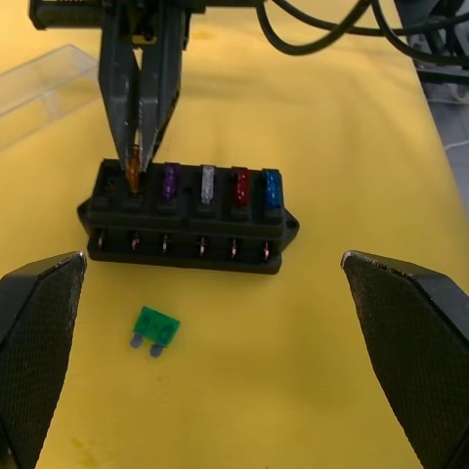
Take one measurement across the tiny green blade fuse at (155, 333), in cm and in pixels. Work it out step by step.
Real size: about 1.8 cm
Edges: (135, 324), (171, 341)
Apparent size = sqrt((171 - 135)^2 + (341 - 324)^2) = 40 px
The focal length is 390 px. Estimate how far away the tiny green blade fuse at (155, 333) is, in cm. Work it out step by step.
Depth = focal length * real size / apparent size = 390 * 1.8 / 40 = 17.6 cm
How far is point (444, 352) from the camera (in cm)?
6.5
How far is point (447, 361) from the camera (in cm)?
6.4
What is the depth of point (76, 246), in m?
0.20
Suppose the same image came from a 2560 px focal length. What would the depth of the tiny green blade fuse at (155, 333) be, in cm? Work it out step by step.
Depth = focal length * real size / apparent size = 2560 * 1.8 / 40 = 115.2 cm
